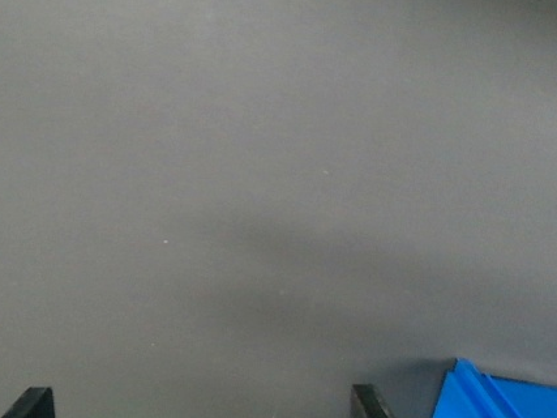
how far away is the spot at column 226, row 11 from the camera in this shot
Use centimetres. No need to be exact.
About 56 centimeters
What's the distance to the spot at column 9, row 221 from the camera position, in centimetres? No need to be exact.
About 60 centimeters
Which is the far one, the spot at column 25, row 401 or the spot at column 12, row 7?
The spot at column 12, row 7
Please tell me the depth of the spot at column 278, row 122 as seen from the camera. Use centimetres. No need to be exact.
About 59 centimeters
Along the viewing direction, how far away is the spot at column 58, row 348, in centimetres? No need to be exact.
About 65 centimeters
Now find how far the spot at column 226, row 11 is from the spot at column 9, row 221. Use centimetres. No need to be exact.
About 36 centimeters
